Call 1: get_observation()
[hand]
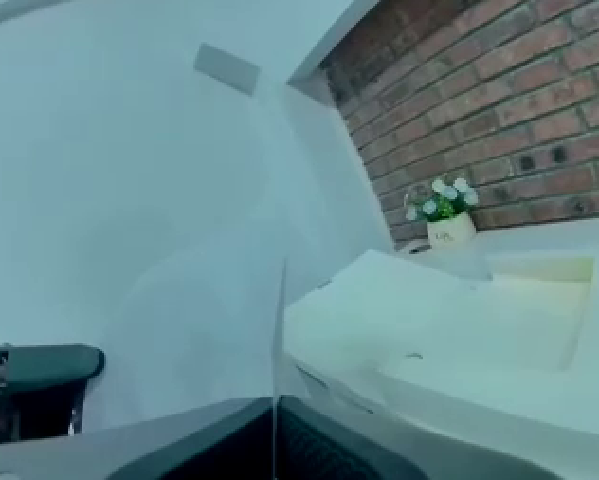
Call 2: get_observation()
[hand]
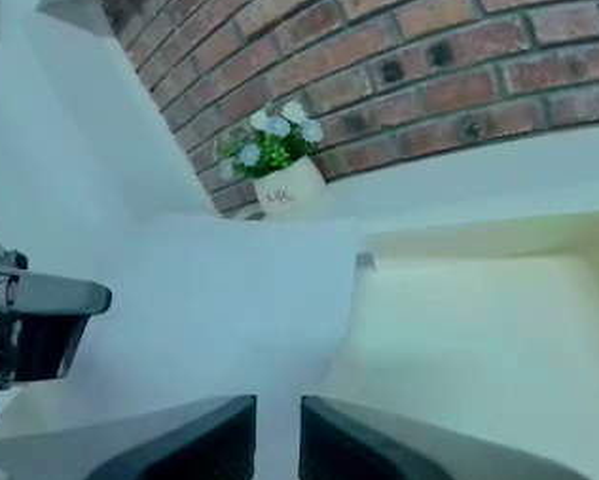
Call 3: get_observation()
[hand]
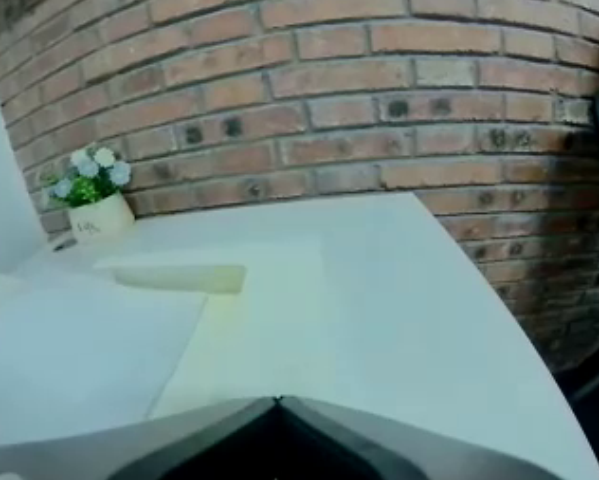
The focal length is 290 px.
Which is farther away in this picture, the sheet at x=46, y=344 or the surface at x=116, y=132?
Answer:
The surface at x=116, y=132.
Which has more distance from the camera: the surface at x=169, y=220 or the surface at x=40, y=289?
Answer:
The surface at x=169, y=220.
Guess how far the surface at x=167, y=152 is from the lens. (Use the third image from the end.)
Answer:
83.1 centimeters.
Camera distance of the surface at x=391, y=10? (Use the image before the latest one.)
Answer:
35.2 centimeters.
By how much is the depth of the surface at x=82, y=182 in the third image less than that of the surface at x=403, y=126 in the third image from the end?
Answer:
37.8 centimeters.
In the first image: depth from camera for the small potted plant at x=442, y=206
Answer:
68.0 centimeters.
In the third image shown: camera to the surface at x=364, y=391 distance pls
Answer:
17.3 centimeters.
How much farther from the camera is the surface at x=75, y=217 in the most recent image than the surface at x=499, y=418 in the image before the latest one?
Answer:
34.6 centimeters.
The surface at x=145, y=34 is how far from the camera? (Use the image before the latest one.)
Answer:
51.6 centimeters.
